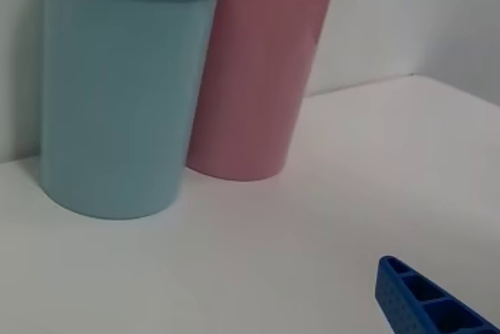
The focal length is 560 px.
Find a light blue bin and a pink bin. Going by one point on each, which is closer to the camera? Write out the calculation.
Light blue bin: at (124, 63), depth ≈ 47.1 cm
Pink bin: at (266, 34), depth ≈ 56.2 cm
Compare the depths: 47.1 < 56.2
Closer: light blue bin
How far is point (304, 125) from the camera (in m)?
0.809
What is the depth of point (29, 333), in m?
0.404
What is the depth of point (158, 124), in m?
0.512
